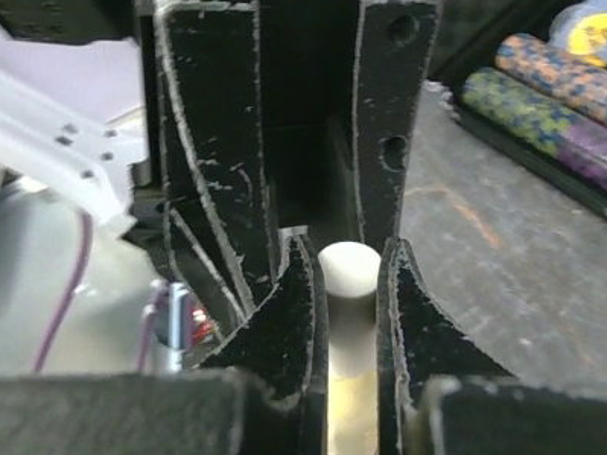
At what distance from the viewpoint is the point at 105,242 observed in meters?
0.72

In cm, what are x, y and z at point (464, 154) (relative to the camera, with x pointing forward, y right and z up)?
(55.1, 13.9, 6.3)

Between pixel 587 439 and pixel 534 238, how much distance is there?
1.559 feet

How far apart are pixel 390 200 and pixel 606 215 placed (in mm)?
325

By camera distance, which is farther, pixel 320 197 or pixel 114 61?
pixel 114 61

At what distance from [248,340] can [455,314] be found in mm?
412

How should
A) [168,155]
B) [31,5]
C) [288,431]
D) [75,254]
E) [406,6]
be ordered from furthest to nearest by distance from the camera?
1. [75,254]
2. [31,5]
3. [168,155]
4. [406,6]
5. [288,431]

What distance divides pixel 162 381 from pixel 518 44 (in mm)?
546

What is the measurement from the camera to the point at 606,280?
0.44 meters

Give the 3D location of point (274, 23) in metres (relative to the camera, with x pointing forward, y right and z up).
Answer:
(0.159, -0.007, 0.050)

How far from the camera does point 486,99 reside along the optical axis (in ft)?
1.70

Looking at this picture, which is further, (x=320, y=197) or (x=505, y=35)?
(x=505, y=35)

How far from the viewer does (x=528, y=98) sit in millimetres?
490

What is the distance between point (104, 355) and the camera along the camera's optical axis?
63.2 centimetres

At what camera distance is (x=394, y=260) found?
0.12 m

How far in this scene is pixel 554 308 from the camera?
446 millimetres

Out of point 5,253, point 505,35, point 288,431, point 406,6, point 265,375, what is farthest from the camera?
point 5,253

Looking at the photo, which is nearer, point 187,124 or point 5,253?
point 187,124

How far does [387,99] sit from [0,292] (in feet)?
2.31

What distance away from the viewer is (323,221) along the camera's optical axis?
19.9 cm

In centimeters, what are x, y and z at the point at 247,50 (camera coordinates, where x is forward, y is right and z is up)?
(14.7, -1.2, 4.0)

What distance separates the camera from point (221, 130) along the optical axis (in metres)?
0.16
